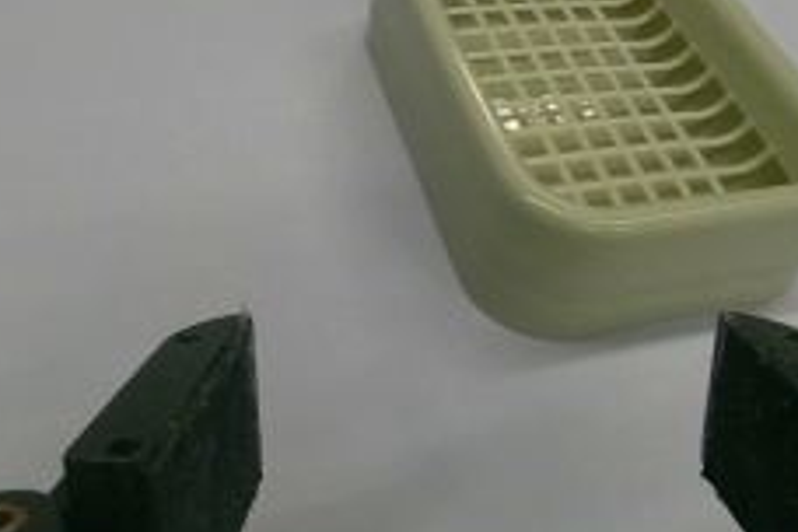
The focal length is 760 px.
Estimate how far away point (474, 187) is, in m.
0.156
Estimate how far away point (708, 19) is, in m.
0.191
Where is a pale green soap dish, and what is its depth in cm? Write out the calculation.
Location: (635, 155)
Opposite edges: (417, 171), (761, 34)
Apparent size = sqrt((761 - 417)^2 + (171 - 34)^2) = 370 px
Actual size: about 9.0 cm
Depth = focal length * actual size / apparent size = 760 * 9.0 / 370 = 18.5 cm
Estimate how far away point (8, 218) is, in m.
0.165
